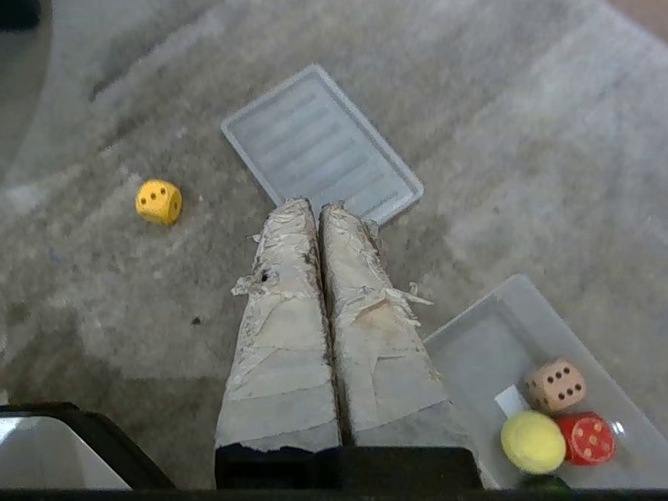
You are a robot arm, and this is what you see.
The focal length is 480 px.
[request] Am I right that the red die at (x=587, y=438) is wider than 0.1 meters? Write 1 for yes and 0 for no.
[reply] 0
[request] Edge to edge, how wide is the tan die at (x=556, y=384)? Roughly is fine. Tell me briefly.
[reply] About 0.06 meters, judging by the image.
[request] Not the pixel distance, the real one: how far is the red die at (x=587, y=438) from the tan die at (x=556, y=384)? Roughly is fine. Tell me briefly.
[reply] About 0.06 meters.
